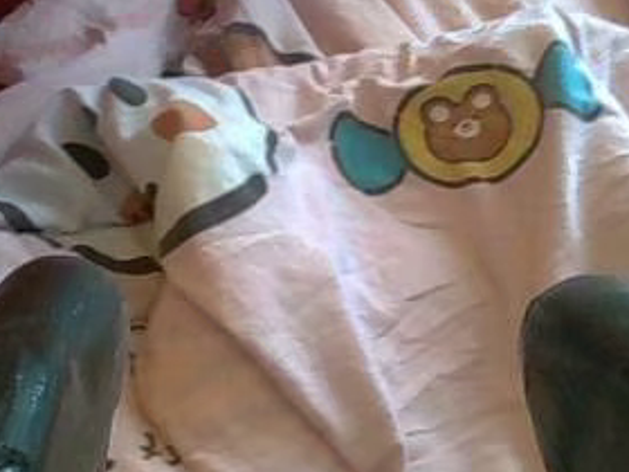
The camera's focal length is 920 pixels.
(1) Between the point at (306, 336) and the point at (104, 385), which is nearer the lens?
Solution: The point at (104, 385)
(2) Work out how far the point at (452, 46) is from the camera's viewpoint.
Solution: ~50.6 cm
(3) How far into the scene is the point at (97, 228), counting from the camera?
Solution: ~42.1 cm
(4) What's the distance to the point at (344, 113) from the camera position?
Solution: ~50.0 cm
